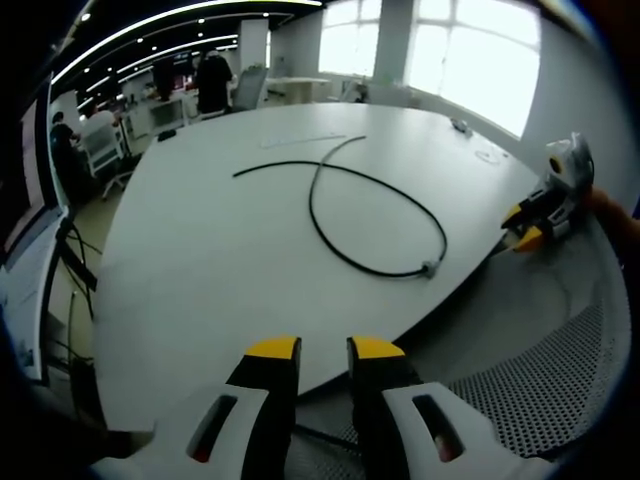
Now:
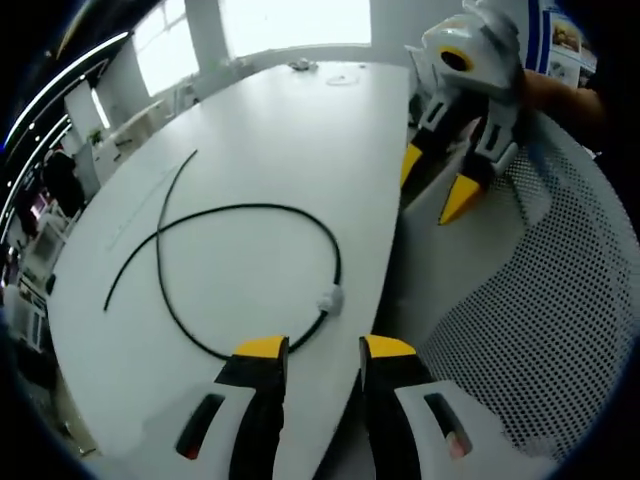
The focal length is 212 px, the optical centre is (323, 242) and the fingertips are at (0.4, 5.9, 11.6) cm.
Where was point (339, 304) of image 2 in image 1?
[433, 272]
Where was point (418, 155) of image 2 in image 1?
[518, 210]
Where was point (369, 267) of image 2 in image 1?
[459, 265]
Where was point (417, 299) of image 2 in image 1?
[480, 300]
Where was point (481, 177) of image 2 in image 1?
[545, 233]
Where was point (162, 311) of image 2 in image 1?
[303, 210]
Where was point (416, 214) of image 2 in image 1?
[500, 256]
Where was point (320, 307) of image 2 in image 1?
[424, 263]
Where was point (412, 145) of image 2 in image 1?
[518, 205]
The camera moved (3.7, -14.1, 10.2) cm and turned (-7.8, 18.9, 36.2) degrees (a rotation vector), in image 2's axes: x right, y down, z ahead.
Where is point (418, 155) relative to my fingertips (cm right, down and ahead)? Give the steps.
Match in image 1: (518, 210)
Lens distortion: too large to triangulate
Estimated depth ≈ 17.3 cm
Right of the camera ≈ 8.9 cm
Down from the camera ≈ -8.2 cm
From the fingertips = (right, down, depth) - fingertips = (8.9, -8.2, 17.3) - (0.4, 5.9, 11.6) = (8.5, -14.1, 5.7) cm
Between the fingers? no
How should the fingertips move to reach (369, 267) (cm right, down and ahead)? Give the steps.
Match in image 1: (459, 265)
Lens distortion: too large to triangulate
Estimated depth ≈ 25.4 cm
Right of the camera = (x - centre x) * depth / focal length = (369 - 323) * 25.4 / 212 = 5.5 cm
Down from the camera = (y - centre y) * depth / focal length = (267 - 242) * 25.4 / 212 = 3.0 cm
From the fingertips = (right, down, depth) - fingertips = (5.5, 3.0, 25.4) - (0.4, 5.9, 11.6) = (5.1, -2.9, 13.8) cm
Between the fingers? no
